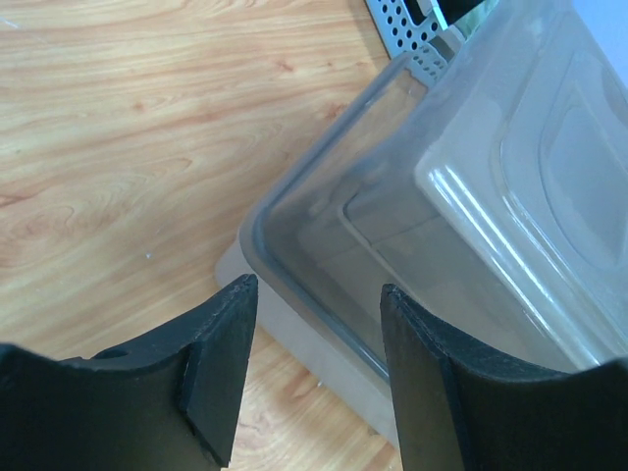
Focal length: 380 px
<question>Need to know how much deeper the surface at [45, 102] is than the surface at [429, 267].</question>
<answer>The surface at [45, 102] sits 7.8 centimeters further back.</answer>
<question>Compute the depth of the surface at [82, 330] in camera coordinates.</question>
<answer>I'd estimate 23.2 centimeters.</answer>
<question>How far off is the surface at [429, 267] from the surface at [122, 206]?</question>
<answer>approx 20.8 centimeters</answer>
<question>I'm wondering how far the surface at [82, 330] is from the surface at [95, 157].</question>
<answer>It comes to 11.5 centimeters.</answer>
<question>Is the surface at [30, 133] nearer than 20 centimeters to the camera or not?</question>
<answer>no</answer>
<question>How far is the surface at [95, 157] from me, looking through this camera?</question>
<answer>That's 26.0 centimeters.</answer>
